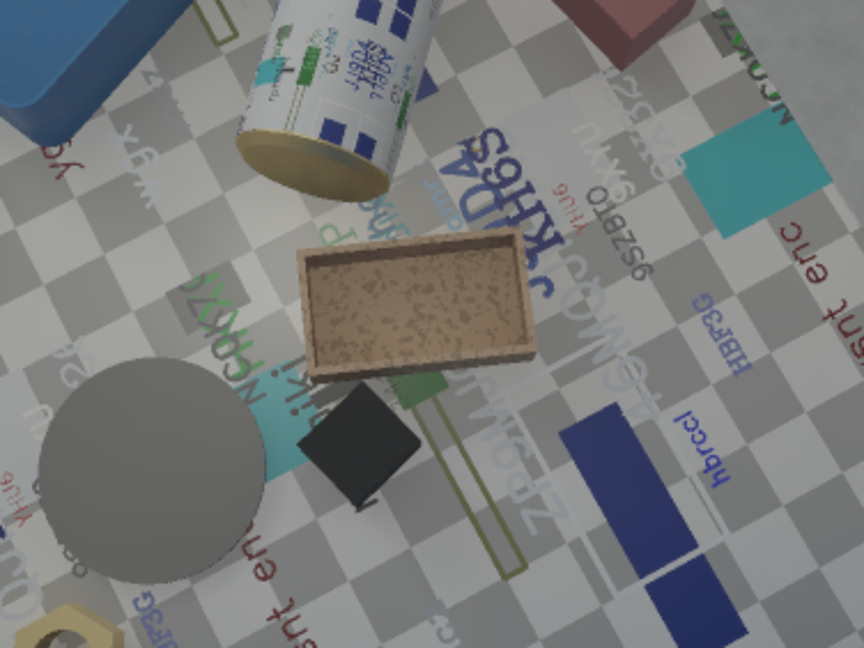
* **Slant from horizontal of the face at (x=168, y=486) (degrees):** 0
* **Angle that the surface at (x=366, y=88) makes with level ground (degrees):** 31
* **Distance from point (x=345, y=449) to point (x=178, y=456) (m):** 0.074
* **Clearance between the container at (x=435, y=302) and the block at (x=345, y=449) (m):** 0.005
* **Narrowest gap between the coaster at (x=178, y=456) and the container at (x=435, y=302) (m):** 0.028
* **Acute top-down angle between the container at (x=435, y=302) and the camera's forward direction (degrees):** 82
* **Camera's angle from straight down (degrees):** 12
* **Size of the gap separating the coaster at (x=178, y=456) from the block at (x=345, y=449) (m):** 0.015
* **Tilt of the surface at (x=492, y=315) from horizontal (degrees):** 0
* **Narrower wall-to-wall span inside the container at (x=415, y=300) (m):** 0.047
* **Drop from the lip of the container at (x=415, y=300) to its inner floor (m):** 0.019
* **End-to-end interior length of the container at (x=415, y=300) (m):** 0.088
